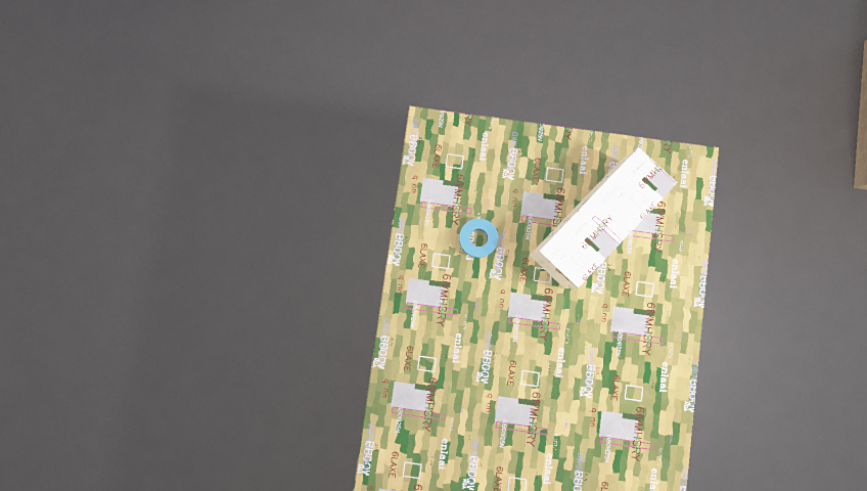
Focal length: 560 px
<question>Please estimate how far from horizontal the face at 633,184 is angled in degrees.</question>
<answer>0</answer>
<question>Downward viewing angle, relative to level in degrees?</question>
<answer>85</answer>
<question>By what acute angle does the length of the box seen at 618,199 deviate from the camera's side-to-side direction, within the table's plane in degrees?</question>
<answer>46</answer>
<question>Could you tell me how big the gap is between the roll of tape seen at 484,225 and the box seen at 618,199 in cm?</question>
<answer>6</answer>
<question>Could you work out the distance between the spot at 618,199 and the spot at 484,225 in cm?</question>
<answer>23</answer>
